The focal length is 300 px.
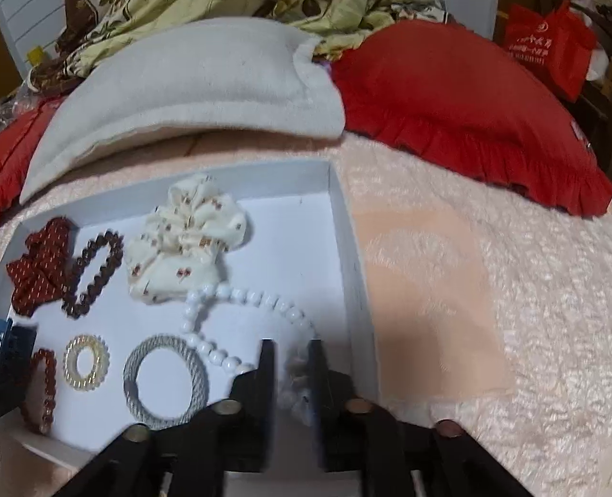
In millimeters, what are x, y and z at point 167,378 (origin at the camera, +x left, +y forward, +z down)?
(82, 149, 76)

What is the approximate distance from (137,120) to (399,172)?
0.245 metres

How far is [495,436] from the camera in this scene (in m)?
0.119

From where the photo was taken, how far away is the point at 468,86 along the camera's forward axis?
238mm

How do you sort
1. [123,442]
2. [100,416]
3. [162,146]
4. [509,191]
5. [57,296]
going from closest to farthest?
[123,442], [100,416], [57,296], [509,191], [162,146]

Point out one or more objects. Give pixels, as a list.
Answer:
- white bead string (244, 312)
- red bag (545, 45)

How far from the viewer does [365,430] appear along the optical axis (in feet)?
0.204

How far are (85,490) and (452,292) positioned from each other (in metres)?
0.203

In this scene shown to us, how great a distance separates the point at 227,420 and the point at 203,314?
118mm

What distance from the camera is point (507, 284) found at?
17.7cm

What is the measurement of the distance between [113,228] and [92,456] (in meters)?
0.191

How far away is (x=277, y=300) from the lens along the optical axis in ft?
0.583

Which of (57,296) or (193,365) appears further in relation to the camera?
(57,296)

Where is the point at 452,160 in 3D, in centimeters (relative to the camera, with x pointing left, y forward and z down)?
(-13.8, 24.6, -8.5)

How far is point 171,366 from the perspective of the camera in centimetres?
15.4

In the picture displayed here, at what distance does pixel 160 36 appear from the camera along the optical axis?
268 mm

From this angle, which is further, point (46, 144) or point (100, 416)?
point (46, 144)

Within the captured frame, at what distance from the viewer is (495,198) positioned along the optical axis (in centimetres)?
22.7
